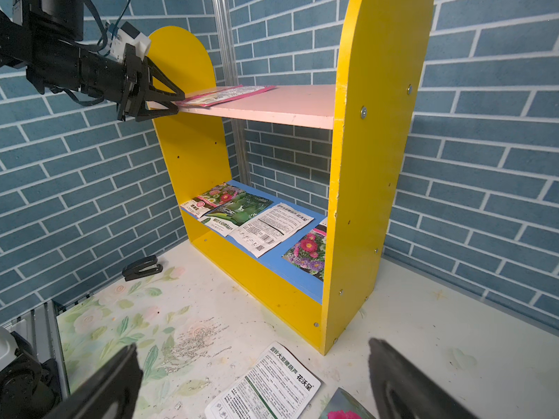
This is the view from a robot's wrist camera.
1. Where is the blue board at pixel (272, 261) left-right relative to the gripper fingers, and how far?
Roughly 46 millimetres right for the blue board at pixel (272, 261).
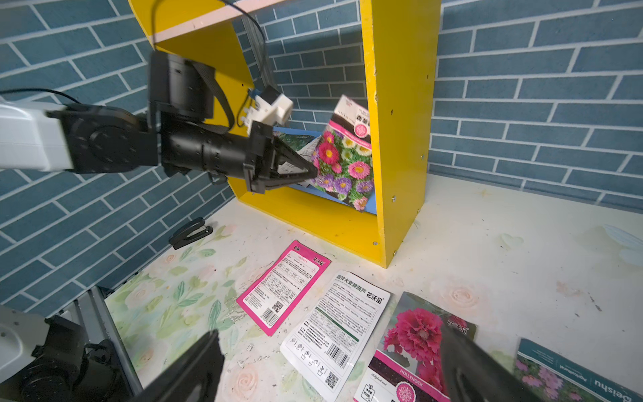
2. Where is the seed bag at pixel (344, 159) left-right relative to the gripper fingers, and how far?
Roughly 30 millimetres right for the seed bag at pixel (344, 159).
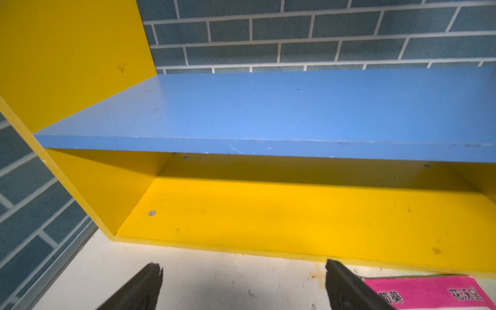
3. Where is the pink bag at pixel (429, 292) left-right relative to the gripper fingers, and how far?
Roughly 176 millimetres right for the pink bag at pixel (429, 292).
